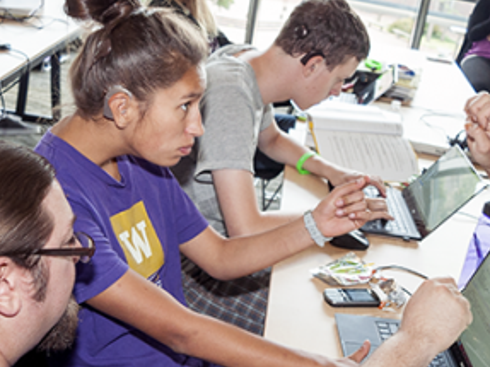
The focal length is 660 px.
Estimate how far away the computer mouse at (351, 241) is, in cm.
176.9
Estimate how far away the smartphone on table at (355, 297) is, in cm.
151.2
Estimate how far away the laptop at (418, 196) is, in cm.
188.0
